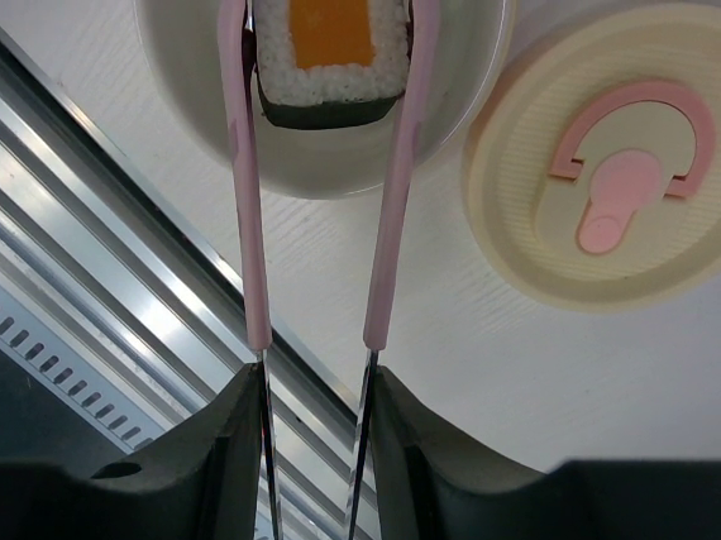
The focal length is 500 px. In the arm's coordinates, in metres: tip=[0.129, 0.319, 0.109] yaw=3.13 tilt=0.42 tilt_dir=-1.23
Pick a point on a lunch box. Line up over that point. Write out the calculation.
Lunch box: pixel (457, 76)
Where the gripper would land: (350, 254)
Offset right in the image ≈ 0.038 m
Offset up in the image ≈ 0.078 m
Image right, in the arm's axes = (cos(yaw), sin(yaw)) = (cos(3.13), sin(3.13)) = (-1.000, 0.012)
Image up, in the arm's axes = (-sin(yaw), cos(yaw)) = (-0.012, -1.000)
Move = offset right * image right + offset up * image up = 0.038 * (-1.000, 0.012) + 0.078 * (-0.012, -1.000) = (-0.039, -0.078) m
Target = tip + move = (0.129, 0.319) + (-0.039, -0.078) = (0.090, 0.241) m
Length of the move = sqrt((-0.039)^2 + (-0.078)^2) = 0.087 m
Lined up before moving (within 0.02 m)? 0.087 >= 0.02, so no
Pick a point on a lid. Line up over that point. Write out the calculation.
Lid: pixel (621, 190)
Where the gripper would land: (350, 254)
Offset right in the image ≈ 0.106 m
Offset up in the image ≈ 0.038 m
Image right, in the arm's axes = (cos(yaw), sin(yaw)) = (cos(3.13), sin(3.13)) = (-1.000, 0.012)
Image up, in the arm's axes = (-sin(yaw), cos(yaw)) = (-0.012, -1.000)
Move = offset right * image right + offset up * image up = 0.106 * (-1.000, 0.012) + 0.038 * (-0.012, -1.000) = (-0.106, -0.037) m
Target = tip + move = (0.129, 0.319) + (-0.106, -0.037) = (0.023, 0.282) m
Length of the move = sqrt((-0.106)^2 + (-0.037)^2) = 0.112 m
Lined up before moving (within 0.02 m)? 0.112 >= 0.02, so no
